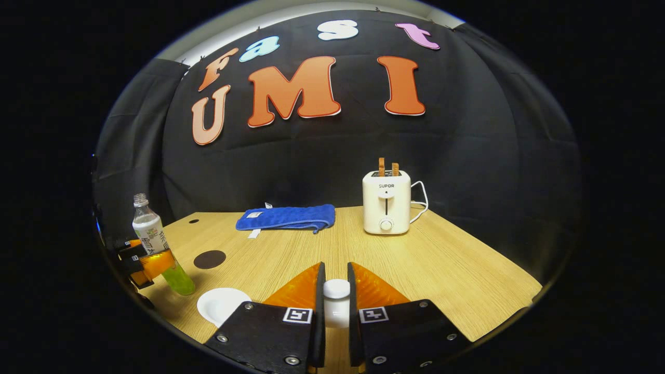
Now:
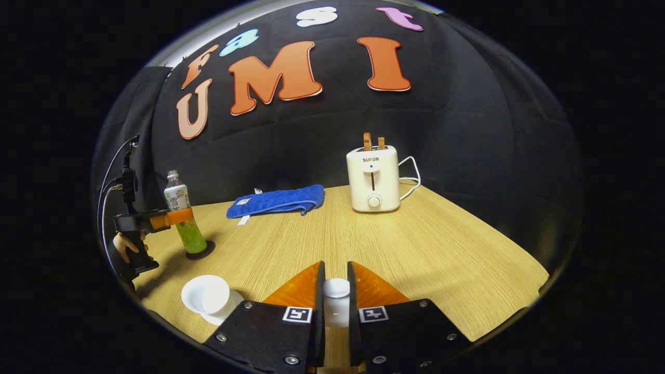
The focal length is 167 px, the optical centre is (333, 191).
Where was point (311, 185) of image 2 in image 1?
[323, 204]
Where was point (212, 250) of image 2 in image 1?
[223, 260]
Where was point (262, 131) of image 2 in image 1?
[278, 146]
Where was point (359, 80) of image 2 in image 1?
[377, 102]
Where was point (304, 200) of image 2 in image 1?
[317, 219]
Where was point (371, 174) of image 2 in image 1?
[385, 200]
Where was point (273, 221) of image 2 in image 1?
[285, 237]
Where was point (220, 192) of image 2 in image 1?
[230, 202]
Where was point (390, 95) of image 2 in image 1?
[405, 119]
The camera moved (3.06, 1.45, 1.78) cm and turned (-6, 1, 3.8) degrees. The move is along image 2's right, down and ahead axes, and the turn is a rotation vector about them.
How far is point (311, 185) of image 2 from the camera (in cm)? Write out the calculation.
Same point in image 1: (323, 204)
Lens distortion: small
Without the rotation = (323, 204) rotated by (6, -1, -3.8) degrees = (320, 187)
Parallax in x = 320 − 311 = 9 px, too small to triangulate
Estimated depth ≈ 62.6 cm
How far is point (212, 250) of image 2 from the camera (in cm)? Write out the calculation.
Same point in image 1: (223, 260)
Lens distortion: too large to triangulate
Estimated depth ≈ 29.4 cm
